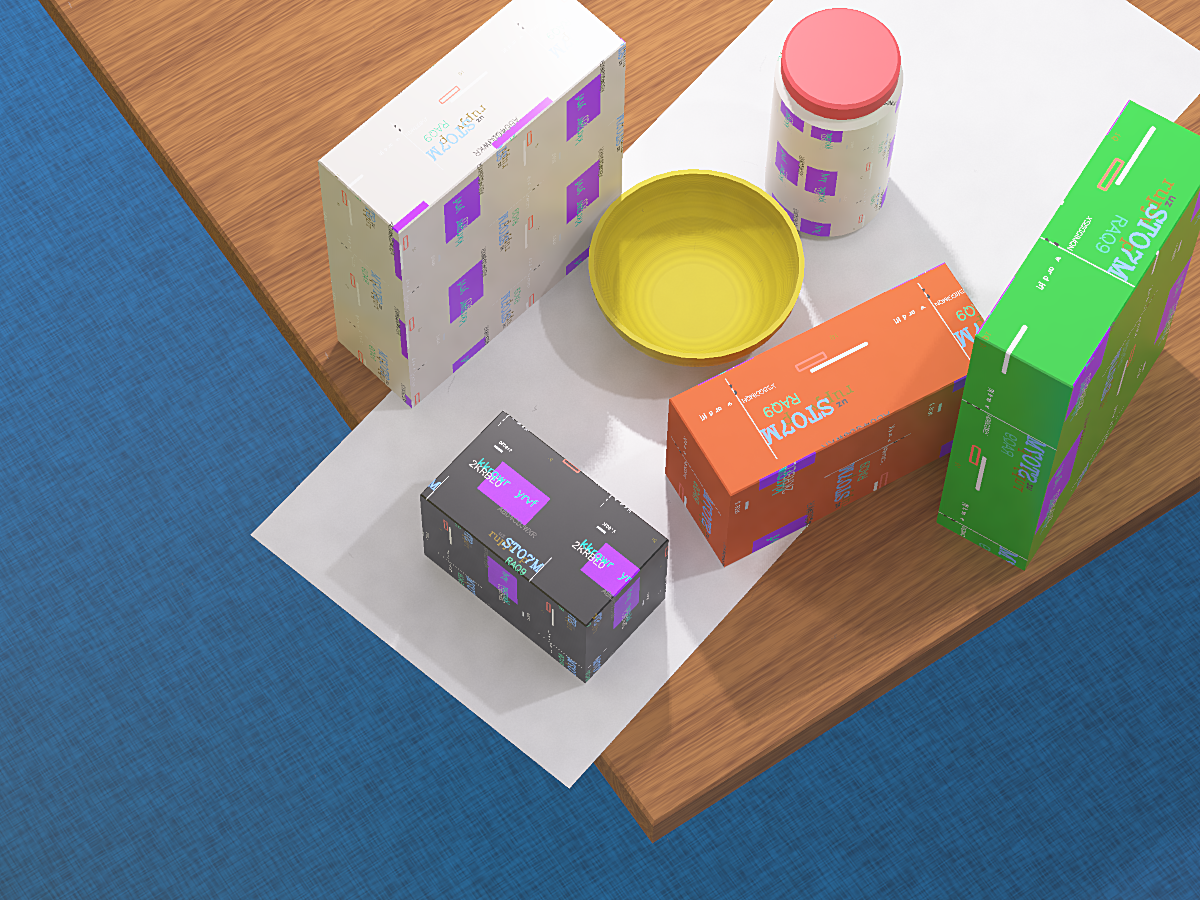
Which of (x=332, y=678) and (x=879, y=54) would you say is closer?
(x=879, y=54)

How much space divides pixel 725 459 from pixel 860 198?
21.2cm

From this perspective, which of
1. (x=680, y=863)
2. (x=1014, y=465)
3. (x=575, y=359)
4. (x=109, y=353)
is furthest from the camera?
(x=109, y=353)

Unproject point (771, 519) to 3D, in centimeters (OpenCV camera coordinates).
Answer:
(9.4, 3.8, 208.7)

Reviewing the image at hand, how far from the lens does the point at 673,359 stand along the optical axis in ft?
6.959

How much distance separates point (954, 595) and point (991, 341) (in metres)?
0.226

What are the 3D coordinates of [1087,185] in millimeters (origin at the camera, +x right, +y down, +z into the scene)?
(250, -136, 1964)

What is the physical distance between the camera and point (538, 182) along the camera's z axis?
206.6 centimetres

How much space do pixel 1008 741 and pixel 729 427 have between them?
3.507 feet

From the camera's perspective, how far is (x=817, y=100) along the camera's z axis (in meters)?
2.078

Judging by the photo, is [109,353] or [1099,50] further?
[109,353]

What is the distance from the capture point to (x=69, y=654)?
10.105 feet

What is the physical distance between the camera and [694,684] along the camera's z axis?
2.081 metres

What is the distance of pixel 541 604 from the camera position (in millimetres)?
2034

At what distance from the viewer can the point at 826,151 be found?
6.932ft

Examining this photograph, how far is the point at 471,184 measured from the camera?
2000 mm

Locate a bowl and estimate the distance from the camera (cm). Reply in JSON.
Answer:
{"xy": [696, 267], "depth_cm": 219.0}

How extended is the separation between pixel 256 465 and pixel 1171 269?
1276mm
